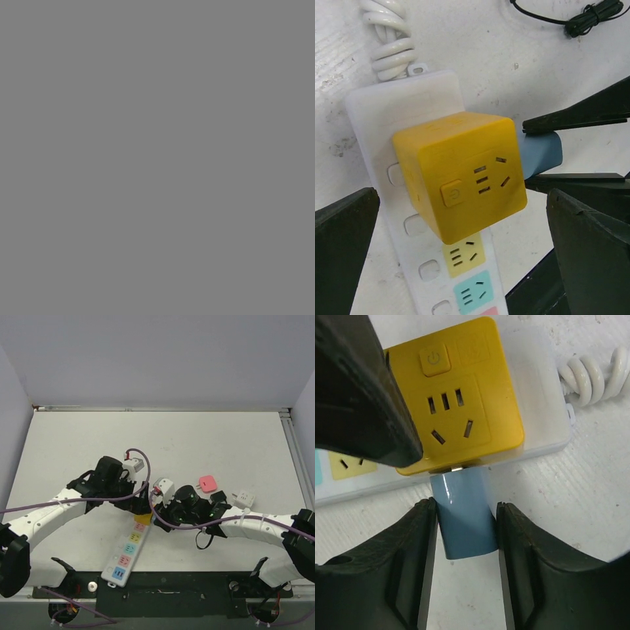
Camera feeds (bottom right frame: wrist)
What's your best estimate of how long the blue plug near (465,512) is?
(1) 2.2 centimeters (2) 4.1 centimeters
2
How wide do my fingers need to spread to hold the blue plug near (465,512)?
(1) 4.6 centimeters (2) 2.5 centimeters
2
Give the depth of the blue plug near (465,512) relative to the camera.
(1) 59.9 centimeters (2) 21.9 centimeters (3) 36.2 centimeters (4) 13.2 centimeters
4
